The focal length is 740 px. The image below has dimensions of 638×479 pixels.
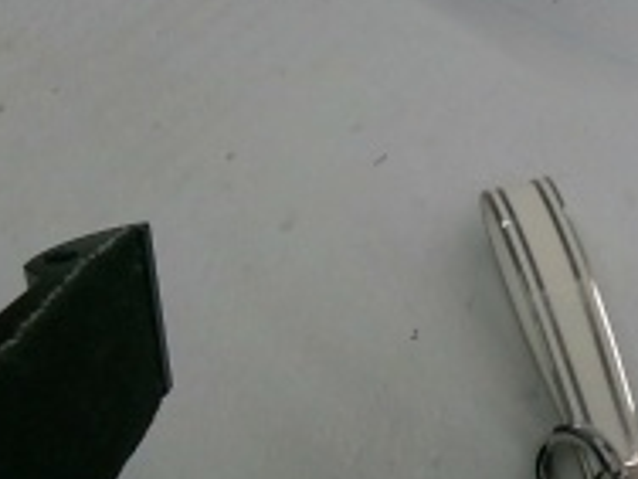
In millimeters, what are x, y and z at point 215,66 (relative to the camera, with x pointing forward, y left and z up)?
(244, 32, 56)

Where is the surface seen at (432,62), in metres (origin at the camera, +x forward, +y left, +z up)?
(0.229, -0.036, 0.056)

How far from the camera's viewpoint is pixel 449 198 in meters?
0.199

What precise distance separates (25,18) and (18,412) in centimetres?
23.4

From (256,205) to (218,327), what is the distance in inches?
1.48

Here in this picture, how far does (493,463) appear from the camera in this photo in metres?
0.158

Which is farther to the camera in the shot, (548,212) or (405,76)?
(405,76)

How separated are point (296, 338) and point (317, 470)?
0.033 metres

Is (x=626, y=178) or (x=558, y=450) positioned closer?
(x=558, y=450)

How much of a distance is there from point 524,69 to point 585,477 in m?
0.126

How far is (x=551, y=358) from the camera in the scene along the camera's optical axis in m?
0.158

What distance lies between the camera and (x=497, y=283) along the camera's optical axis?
0.596 feet

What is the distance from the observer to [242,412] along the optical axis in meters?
0.176

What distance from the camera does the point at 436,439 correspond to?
0.535 ft

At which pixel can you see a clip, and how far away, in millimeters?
(571, 324), 157 millimeters

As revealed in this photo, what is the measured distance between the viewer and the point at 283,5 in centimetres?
25.6

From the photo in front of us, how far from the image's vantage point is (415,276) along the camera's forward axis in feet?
0.613

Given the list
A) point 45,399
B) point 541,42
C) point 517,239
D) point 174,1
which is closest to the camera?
point 45,399
